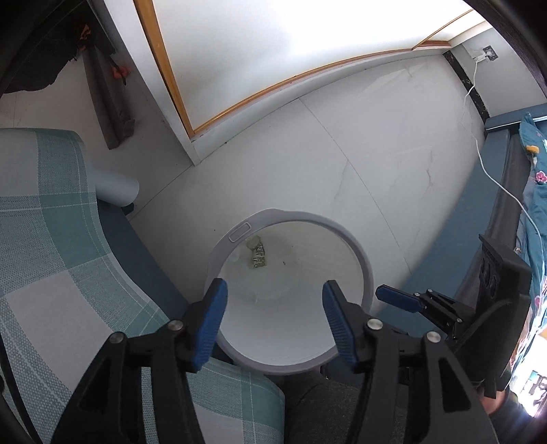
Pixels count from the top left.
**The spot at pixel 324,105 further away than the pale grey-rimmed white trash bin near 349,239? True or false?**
true

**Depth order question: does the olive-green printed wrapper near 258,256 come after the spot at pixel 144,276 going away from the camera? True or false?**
true

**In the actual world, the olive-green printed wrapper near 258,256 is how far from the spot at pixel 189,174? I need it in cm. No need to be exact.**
22

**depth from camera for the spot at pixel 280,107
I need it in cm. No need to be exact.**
42

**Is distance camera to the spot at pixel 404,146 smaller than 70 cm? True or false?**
true

